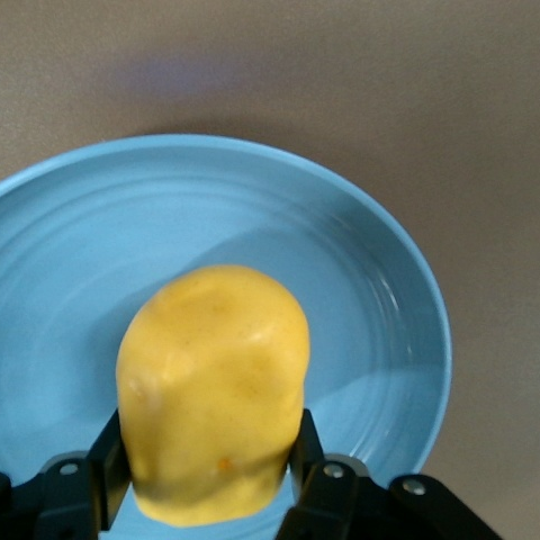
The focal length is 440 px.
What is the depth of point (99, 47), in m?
0.130
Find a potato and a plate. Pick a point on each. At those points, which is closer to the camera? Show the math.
Potato: at (213, 360), depth ≈ 11.8 cm
Plate: at (8, 314), depth ≈ 14.7 cm
Depths: 11.8 < 14.7
Closer to the camera: potato
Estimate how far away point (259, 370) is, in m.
0.121
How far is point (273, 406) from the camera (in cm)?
12.4
